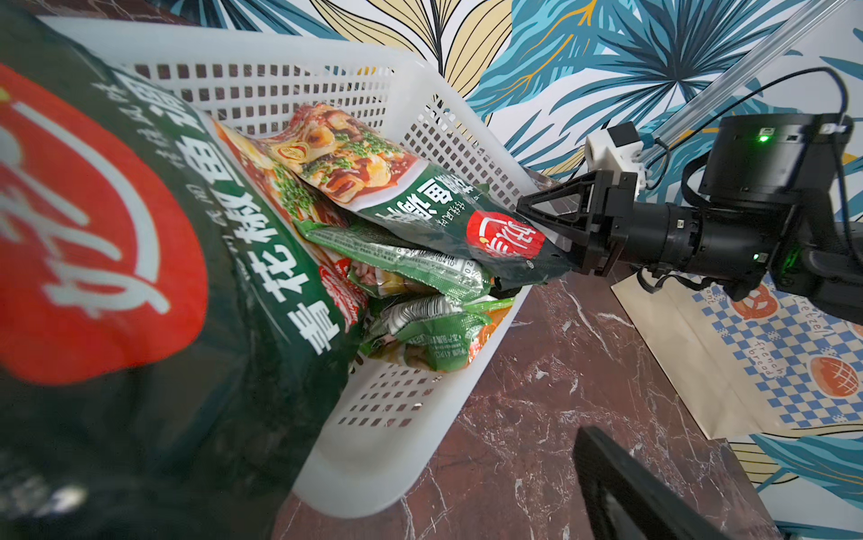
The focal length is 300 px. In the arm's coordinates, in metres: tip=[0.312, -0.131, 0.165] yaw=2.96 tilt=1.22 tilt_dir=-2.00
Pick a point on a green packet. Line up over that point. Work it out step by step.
Green packet: at (364, 242)
Spot straight below the gripper: (367, 461)
Error right in the picture ≈ -0.022 m
Error up in the picture ≈ 0.098 m
Picture right, in the arm's axes = (cos(yaw), sin(yaw)) = (cos(2.96), sin(2.96)) = (-0.984, 0.181)
Picture up, in the arm's axes = (-sin(yaw), cos(yaw)) = (-0.181, -0.984)
Move = error right × picture right + error up × picture up = -0.022 × (-0.984, 0.181) + 0.098 × (-0.181, -0.984) = (0.004, -0.100) m
Goal = tip + move = (0.312, -0.131) + (0.004, -0.100) = (0.316, -0.231) m
Length of the move = √(0.004² + (-0.100)²) = 0.100 m
Lined up already (within 0.02 m)? 0.100 ≥ 0.02, so no
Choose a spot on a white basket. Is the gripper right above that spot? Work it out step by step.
White basket: at (247, 75)
Spot straight below the gripper: (367, 461)
Error right in the picture ≈ -0.122 m
Error up in the picture ≈ 0.221 m
Picture right, in the arm's axes = (cos(yaw), sin(yaw)) = (cos(2.96), sin(2.96)) = (-0.984, 0.181)
Picture up, in the arm's axes = (-sin(yaw), cos(yaw)) = (-0.181, -0.984)
Move = error right × picture right + error up × picture up = -0.122 × (-0.984, 0.181) + 0.221 × (-0.181, -0.984) = (0.080, -0.240) m
Goal = tip + move = (0.312, -0.131) + (0.080, -0.240) = (0.392, -0.371) m
Length of the move = √(0.080² + (-0.240)²) = 0.253 m
Lined up (within 0.02 m)? 0.253 ≥ 0.02, so no
